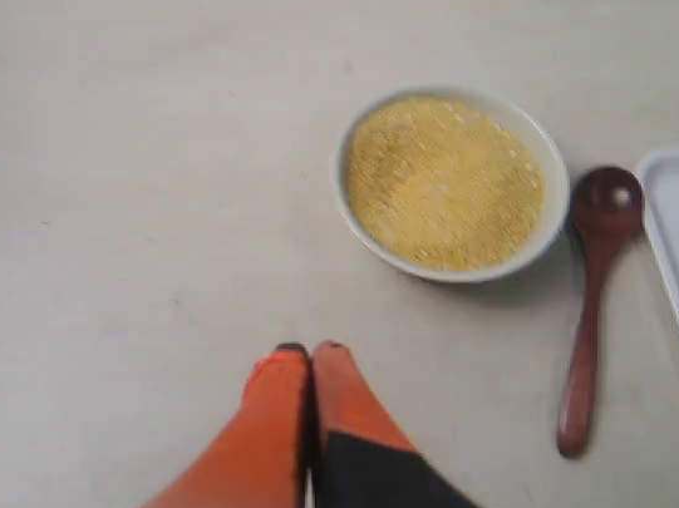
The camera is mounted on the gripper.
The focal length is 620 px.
Input: lateral/vertical alignment correction for the bowl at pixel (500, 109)
A rough figure will do. Reply in plain English.
Output: Translate 0.11 meters right and 0.01 meters up.
Input: How far in the gripper's pointing direction does the handle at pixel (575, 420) lie beyond the fingertips? A rough figure will do. Reply in plain English.
Output: That'd be 0.16 meters.
Input: What left-right shift would put the TCP in line with the handle? A rough figure will do. Reply in plain English.
Output: It's 0.13 meters right.
Input: Please tell me if, in the camera image, the end effector must shift up or down to be aimed at the handle. Reply in plain English.
Output: Down in the wrist-cam view.
Input: Which way is the spoon from the fingertips, left or right, and how far? A rough figure will do. Reply in plain English.
Output: 0.17 meters right or so.
Input: Project the fingertip-to-bowl vector onto the approach axis: how long is it? A rough figure will do. Reply in plain English.
Output: 0.25 meters more.
Input: How far in the gripper's pointing direction does the spoon lie beyond the fingertips? A rough figure will do. Reply in plain English.
Output: 0.24 meters forward.
